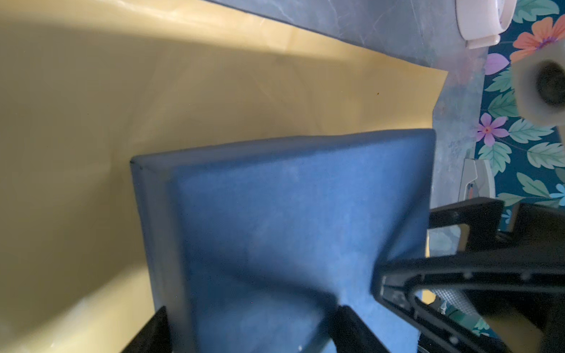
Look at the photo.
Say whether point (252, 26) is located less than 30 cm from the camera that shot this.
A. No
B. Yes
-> B. Yes
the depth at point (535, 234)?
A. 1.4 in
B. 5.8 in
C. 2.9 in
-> B. 5.8 in
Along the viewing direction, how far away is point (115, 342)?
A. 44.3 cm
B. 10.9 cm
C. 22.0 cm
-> B. 10.9 cm
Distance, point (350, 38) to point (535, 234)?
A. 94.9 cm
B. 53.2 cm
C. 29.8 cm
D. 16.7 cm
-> D. 16.7 cm
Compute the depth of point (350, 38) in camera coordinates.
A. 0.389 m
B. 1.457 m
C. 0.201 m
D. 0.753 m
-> C. 0.201 m
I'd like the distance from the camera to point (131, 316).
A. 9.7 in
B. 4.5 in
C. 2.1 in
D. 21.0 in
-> B. 4.5 in
